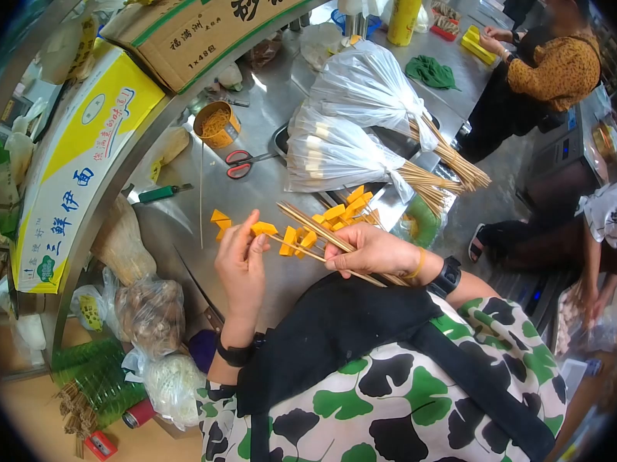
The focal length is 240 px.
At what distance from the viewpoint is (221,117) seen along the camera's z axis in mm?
581

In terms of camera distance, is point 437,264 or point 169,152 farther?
point 169,152

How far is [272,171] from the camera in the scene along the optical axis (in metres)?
0.587

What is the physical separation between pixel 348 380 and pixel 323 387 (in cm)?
2.3

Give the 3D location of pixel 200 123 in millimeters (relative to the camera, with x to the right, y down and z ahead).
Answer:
(-311, -309, 574)

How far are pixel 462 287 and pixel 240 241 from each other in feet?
1.019

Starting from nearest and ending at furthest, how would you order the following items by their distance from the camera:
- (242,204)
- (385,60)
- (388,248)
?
(388,248) < (385,60) < (242,204)

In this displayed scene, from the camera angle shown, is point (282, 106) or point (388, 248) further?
point (282, 106)

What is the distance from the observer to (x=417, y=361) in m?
0.159

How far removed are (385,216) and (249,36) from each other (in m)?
0.477

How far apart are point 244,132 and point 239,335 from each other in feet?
1.845

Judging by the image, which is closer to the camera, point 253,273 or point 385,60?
point 253,273

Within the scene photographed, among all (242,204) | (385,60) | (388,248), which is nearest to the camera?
(388,248)

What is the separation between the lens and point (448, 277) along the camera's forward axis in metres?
0.271

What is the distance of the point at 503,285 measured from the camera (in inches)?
37.96

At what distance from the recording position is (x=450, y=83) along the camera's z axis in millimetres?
580

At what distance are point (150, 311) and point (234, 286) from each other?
355 mm

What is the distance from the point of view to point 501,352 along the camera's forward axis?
137mm

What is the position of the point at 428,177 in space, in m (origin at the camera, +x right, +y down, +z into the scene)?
(0.261, -0.114, 0.454)

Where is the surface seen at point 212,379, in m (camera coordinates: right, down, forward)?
(-0.148, 0.233, 0.293)

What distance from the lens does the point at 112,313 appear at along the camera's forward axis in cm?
48.9

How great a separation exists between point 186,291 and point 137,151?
399 mm

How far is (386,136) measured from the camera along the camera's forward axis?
597 mm
